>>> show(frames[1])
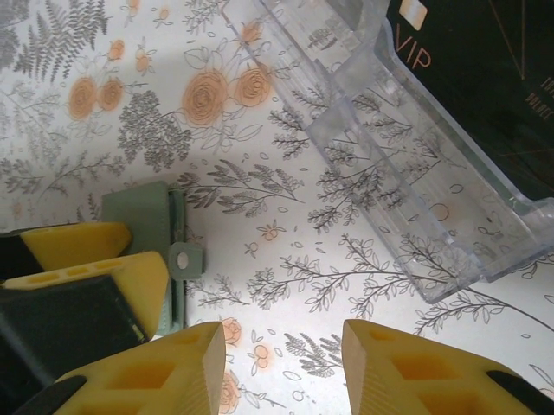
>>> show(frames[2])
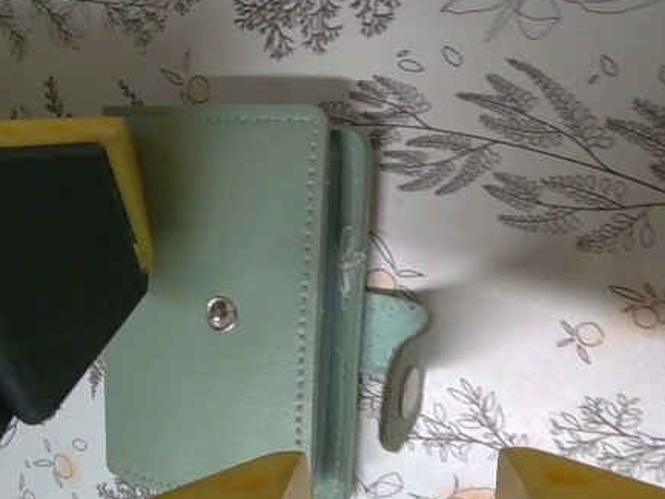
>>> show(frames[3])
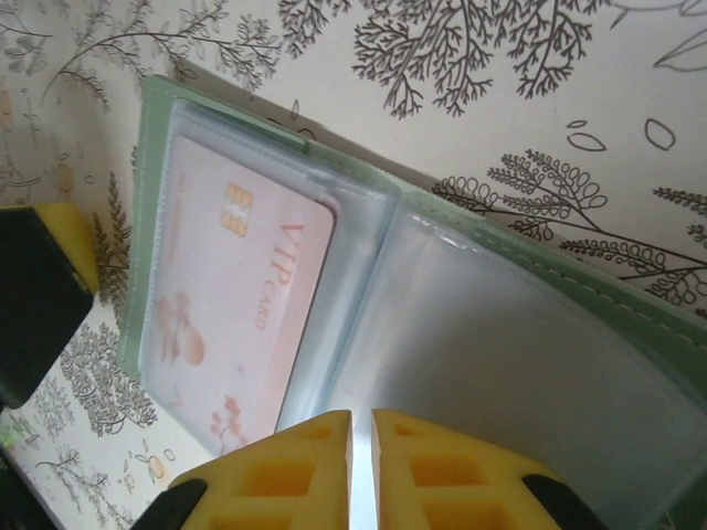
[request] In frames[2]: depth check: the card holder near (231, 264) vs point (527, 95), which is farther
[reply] The card holder near (231, 264).
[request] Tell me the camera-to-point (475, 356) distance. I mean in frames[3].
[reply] About 8.6 cm.
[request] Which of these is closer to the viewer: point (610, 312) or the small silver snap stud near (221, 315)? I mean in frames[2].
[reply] Point (610, 312).
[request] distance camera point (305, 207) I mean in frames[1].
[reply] About 20.0 cm.
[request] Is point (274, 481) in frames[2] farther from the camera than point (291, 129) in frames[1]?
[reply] Nope.
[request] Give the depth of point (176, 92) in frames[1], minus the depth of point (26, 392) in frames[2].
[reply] 13.1 cm.
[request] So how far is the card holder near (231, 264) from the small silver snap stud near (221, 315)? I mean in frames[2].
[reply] About 1.4 cm.
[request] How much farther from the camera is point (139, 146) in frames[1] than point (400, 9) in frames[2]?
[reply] 13.0 cm.
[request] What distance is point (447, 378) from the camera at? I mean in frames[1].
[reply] About 6.6 cm.
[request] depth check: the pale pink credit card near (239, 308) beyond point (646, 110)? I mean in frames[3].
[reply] Yep.
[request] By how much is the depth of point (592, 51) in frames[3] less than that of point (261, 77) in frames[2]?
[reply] 8.9 cm.
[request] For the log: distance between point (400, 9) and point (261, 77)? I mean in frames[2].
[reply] About 4.1 cm.
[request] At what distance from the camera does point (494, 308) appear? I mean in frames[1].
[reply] About 15.3 cm.
